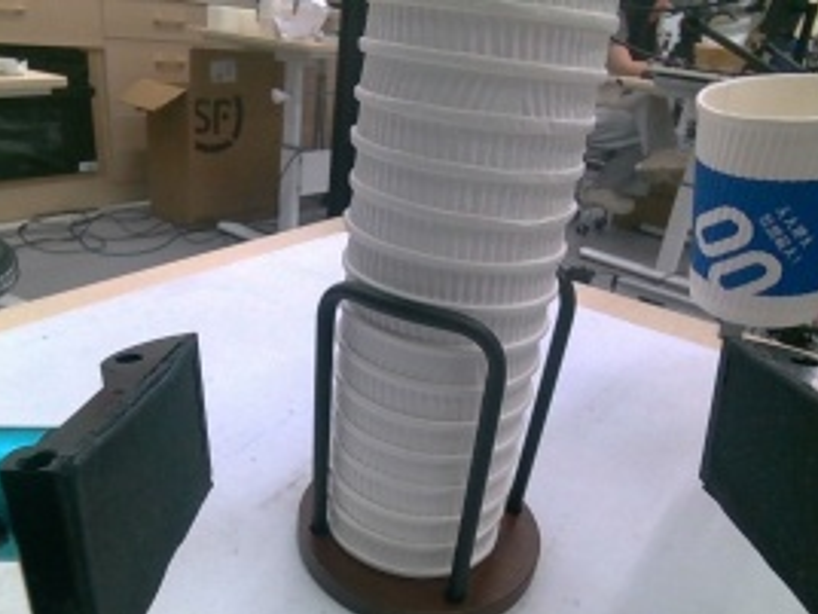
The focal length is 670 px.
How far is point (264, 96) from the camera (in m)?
2.564
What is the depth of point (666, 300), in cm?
240.9
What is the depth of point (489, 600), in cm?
26.0
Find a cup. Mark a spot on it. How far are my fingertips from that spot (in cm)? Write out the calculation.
Where the fingertips would meet: pixel (453, 409), depth: about 11.4 cm
Cup: pixel (798, 129), depth: about 23.7 cm
Forward = object depth - fingertip depth = 23.7 - 11.4 = 12.3 cm
Right of the fingertips: about 13.5 cm
Down from the fingertips: about -9.3 cm
Distance = sqrt(forward^2 + right^2 + down^2) = sqrt(12.3^2 + 13.5^2 + (-9.3)^2) = 20.5 cm
